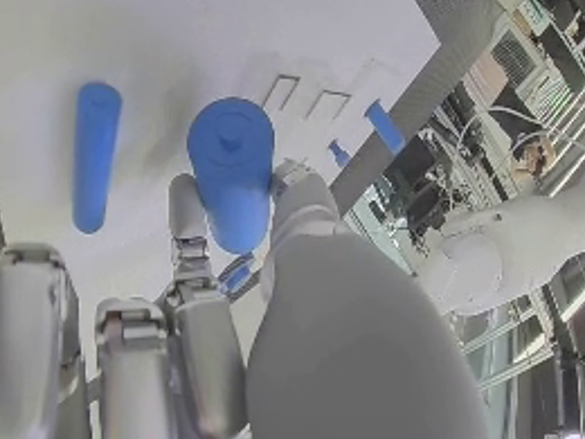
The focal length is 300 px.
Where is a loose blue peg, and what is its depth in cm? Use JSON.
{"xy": [95, 151], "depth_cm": 8.6}
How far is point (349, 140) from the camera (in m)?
0.31
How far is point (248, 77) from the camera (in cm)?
13.4
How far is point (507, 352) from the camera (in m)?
2.13
